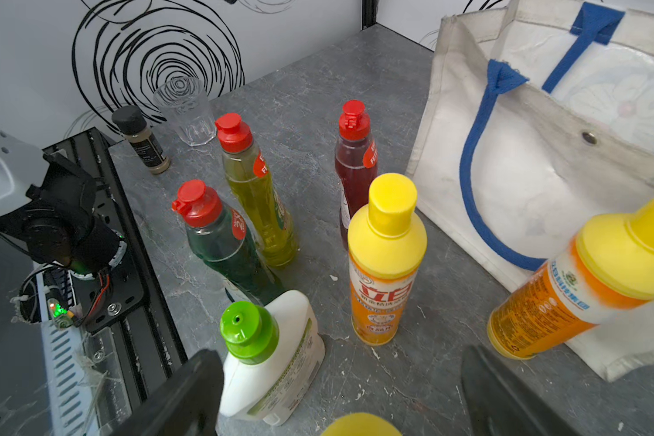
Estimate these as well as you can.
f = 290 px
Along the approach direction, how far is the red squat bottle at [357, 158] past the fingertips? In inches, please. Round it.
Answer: 8 in
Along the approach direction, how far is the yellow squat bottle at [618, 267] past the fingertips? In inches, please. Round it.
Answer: 3 in
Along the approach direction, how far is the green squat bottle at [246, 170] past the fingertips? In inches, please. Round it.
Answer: 8 in
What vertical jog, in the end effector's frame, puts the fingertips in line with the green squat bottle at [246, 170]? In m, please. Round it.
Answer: 0.02 m down
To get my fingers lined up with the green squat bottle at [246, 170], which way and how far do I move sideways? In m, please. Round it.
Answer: 0.10 m to the left
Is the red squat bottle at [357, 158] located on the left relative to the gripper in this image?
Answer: no
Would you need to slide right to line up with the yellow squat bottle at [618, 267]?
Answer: yes
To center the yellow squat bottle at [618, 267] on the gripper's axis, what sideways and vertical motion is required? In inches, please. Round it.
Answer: 7 in to the right and 1 in down
